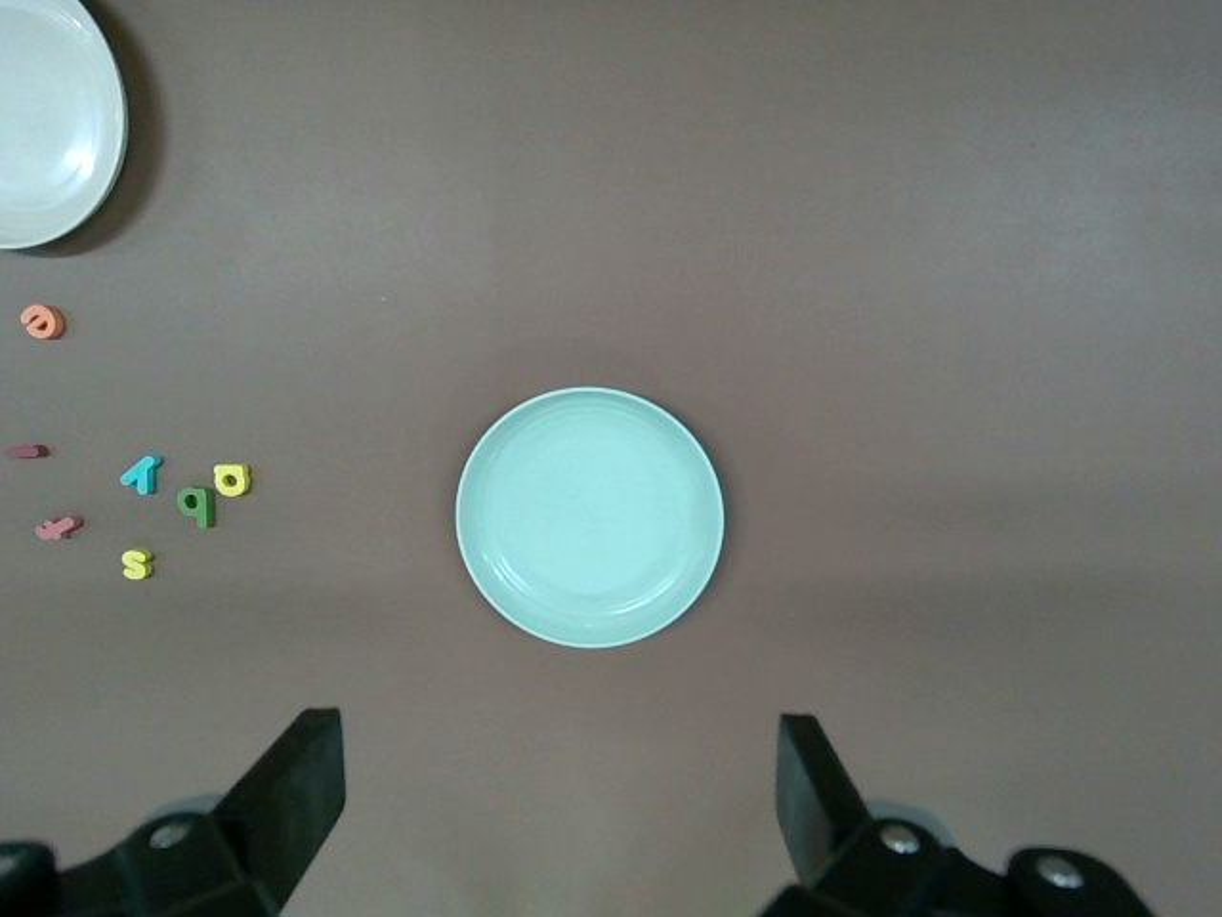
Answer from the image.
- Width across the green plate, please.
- Approximately 20.0 cm
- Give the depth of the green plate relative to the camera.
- Approximately 56.6 cm
